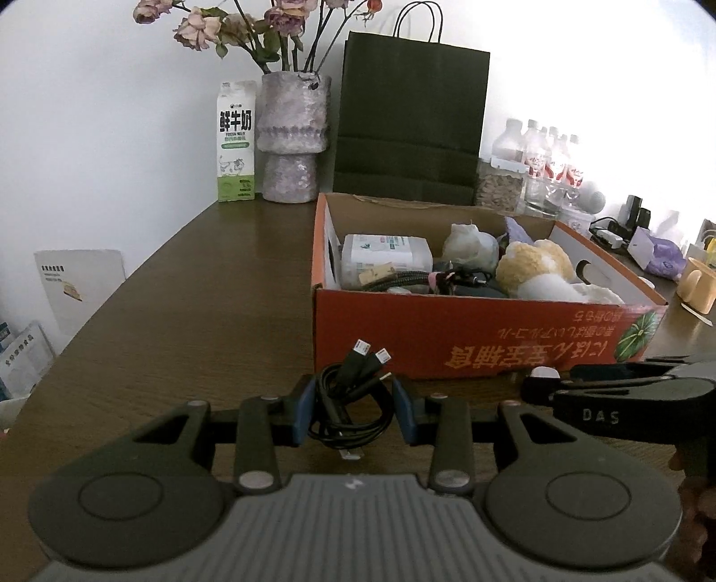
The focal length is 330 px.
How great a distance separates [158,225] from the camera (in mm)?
706

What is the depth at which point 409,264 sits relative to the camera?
0.980 ft

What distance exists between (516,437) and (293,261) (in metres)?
0.34

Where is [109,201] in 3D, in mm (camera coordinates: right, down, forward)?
(-632, -251, 662)

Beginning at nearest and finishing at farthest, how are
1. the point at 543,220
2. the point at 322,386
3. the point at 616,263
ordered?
the point at 322,386 → the point at 616,263 → the point at 543,220

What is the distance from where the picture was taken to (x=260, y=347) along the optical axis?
0.25 metres

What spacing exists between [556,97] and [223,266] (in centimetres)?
76.7

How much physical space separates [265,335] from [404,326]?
121 millimetres

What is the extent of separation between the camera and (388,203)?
38.4 cm

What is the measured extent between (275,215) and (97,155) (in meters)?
0.57

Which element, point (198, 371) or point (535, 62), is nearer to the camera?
point (198, 371)

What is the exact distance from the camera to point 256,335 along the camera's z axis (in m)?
0.26

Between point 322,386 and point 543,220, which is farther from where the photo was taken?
point 543,220

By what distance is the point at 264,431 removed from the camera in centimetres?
7.8

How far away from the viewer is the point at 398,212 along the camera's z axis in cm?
39.0

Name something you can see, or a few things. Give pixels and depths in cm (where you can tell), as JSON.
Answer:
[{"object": "coiled black USB cable", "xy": [354, 399]}, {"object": "wipes pack", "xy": [385, 253], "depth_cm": 30.4}, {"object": "milk carton", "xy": [236, 143], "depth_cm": 53.8}, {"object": "yellow mug", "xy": [698, 287]}, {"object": "orange cardboard box", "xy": [448, 345], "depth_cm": 20.6}, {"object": "dark paper bag", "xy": [410, 121], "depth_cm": 51.2}]

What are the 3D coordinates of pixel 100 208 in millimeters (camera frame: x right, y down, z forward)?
(-669, -240, 668)

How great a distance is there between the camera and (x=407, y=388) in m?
0.12
